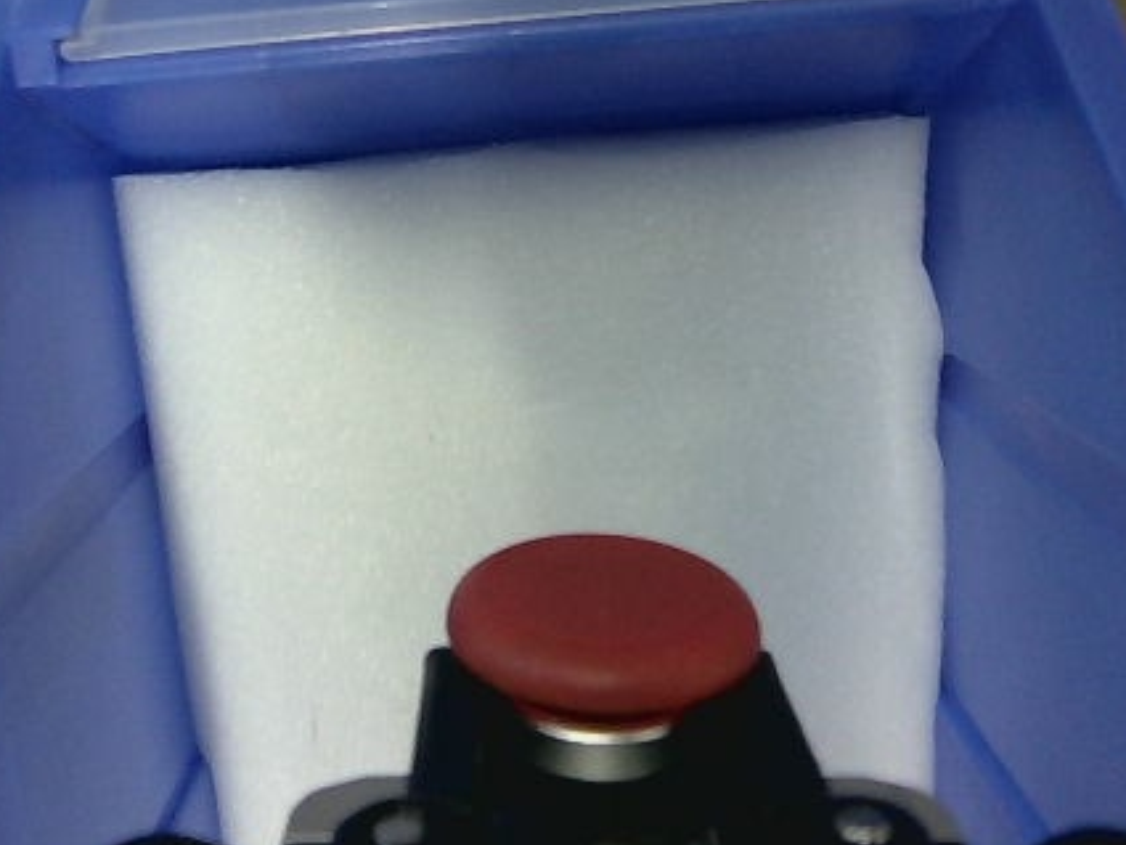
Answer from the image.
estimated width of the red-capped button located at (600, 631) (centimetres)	3.6
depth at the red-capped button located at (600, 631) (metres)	0.142
